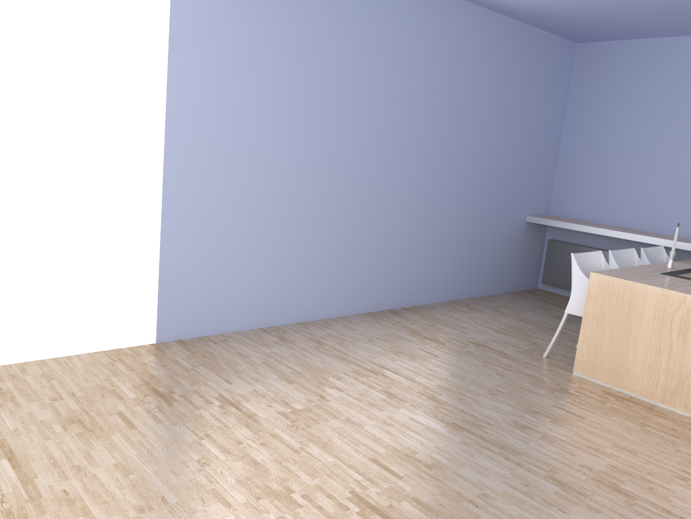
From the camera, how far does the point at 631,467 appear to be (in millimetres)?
2865

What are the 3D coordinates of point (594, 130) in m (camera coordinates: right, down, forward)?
(2.62, -1.36, 6.30)

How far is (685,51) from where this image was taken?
5607 millimetres

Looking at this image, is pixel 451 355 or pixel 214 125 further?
pixel 451 355

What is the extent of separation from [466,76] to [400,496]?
157 inches

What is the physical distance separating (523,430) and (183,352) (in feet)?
6.82

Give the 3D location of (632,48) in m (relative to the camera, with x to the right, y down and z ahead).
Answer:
(2.86, -2.09, 5.96)

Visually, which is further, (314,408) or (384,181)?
(384,181)

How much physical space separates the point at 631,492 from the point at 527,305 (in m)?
3.46

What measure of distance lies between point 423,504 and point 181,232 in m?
2.31

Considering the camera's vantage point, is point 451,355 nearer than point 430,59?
Yes

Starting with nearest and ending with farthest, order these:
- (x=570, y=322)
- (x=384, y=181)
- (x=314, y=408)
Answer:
(x=314, y=408) < (x=384, y=181) < (x=570, y=322)

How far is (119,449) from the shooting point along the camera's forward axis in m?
2.58

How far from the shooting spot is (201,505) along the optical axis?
2.24 meters

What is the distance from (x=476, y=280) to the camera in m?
6.07

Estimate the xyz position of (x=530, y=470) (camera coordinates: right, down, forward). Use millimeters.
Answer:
(849, 967, 2744)

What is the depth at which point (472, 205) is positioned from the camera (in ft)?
19.0

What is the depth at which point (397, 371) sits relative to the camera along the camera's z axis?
3.82 meters

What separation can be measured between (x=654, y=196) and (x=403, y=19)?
310cm

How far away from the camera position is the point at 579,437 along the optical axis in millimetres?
3135

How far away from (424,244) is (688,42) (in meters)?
3.12

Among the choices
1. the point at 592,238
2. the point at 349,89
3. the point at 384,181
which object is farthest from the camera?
the point at 592,238

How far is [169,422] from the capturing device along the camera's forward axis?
2.85 metres
